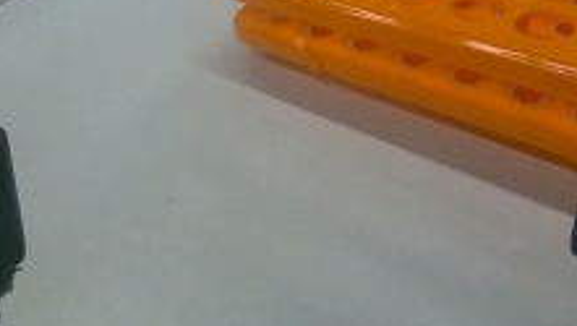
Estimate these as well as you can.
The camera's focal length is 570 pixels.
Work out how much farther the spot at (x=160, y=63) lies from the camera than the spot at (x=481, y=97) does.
Approx. 7.1 cm.
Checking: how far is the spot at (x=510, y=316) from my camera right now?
Approx. 17.2 cm.
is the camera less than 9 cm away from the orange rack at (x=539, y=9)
Nope.
